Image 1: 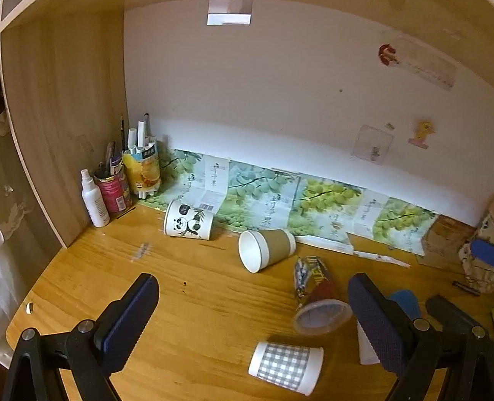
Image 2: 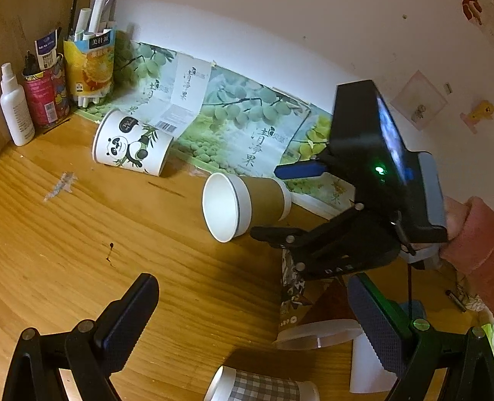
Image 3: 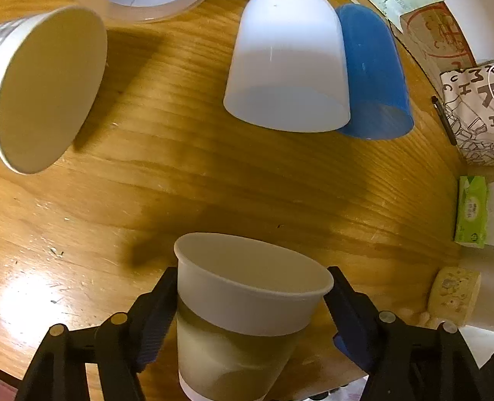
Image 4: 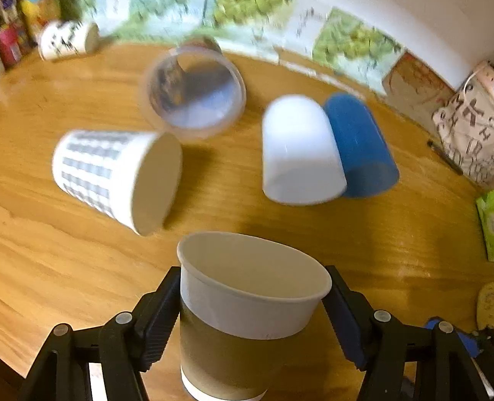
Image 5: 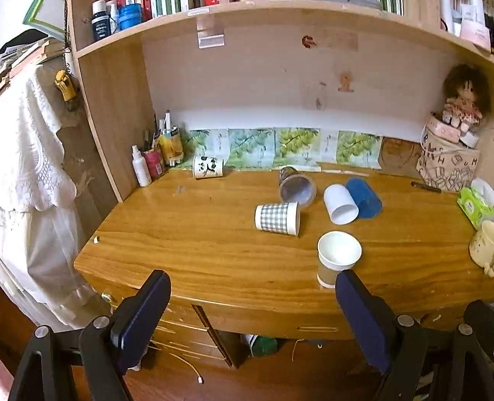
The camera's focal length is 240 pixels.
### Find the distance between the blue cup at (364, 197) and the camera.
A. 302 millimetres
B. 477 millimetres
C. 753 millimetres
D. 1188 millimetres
B

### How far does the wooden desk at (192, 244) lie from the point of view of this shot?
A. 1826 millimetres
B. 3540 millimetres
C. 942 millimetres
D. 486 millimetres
D

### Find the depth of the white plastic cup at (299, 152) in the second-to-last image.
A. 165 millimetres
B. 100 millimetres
A

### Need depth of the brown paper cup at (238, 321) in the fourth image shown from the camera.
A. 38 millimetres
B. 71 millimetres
B

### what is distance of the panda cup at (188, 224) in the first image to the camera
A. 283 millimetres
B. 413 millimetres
B

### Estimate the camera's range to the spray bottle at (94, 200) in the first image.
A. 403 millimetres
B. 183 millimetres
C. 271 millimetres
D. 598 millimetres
A

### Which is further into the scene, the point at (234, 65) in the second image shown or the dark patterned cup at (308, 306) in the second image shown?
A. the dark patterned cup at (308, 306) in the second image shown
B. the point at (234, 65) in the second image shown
B

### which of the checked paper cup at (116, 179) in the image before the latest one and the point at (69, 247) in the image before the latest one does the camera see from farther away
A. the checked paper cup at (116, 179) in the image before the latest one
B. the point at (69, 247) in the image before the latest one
B

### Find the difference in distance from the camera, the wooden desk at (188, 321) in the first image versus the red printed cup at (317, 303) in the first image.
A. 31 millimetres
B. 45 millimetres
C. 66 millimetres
B

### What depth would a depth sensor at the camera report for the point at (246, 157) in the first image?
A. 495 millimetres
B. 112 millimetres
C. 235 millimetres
A

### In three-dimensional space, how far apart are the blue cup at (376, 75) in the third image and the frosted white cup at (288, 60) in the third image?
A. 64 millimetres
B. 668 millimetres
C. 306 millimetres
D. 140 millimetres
A

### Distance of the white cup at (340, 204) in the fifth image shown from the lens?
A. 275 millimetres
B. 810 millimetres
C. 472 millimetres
C

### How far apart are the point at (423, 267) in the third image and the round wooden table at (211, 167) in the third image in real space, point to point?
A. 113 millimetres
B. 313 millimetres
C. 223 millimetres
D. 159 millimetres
B

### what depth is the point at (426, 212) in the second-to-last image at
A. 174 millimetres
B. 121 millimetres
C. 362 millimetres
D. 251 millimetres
D

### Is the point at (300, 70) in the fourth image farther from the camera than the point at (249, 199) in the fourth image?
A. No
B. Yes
B

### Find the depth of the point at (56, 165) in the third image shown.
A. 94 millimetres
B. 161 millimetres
A

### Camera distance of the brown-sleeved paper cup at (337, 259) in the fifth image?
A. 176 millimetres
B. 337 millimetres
B

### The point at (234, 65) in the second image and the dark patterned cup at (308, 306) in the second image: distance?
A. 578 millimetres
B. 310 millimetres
B

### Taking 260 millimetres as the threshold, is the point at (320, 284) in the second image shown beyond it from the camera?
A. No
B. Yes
A

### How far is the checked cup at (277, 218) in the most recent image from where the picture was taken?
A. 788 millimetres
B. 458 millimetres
B

